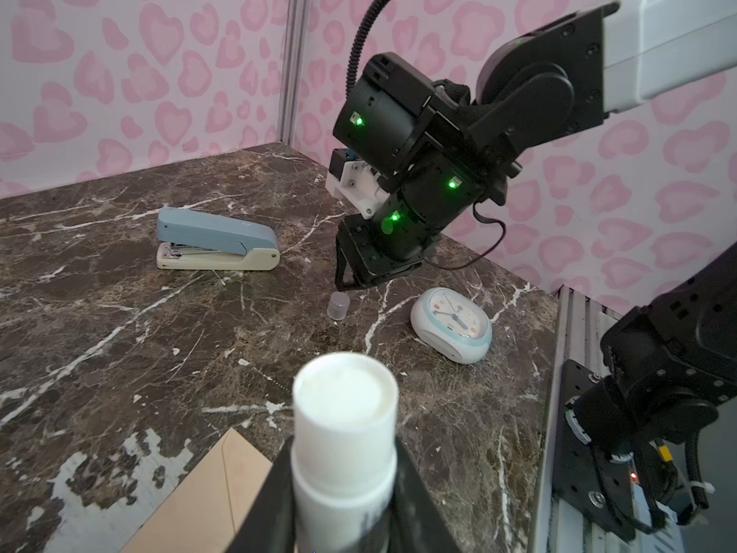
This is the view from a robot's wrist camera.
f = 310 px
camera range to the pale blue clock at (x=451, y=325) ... 40cm
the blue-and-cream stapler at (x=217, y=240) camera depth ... 37cm
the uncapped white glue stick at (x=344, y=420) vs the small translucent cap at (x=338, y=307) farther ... The small translucent cap
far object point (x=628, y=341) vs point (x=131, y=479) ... Point (x=628, y=341)
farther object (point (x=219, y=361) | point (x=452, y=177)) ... Point (x=219, y=361)
